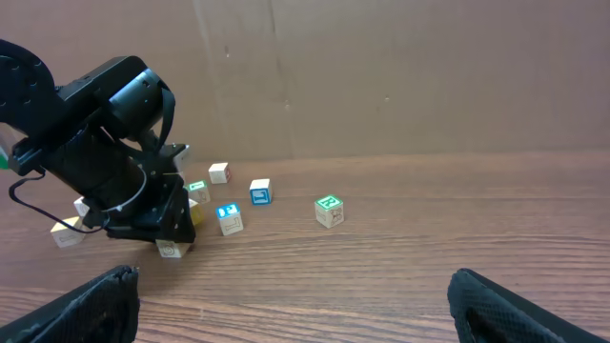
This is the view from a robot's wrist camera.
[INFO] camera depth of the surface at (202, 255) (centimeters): 40.2
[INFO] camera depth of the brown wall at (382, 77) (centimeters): 55.2
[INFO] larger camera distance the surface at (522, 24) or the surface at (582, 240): surface at (522, 24)
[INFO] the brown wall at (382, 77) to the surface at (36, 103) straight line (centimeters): 48.4
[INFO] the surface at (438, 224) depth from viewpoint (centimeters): 40.1
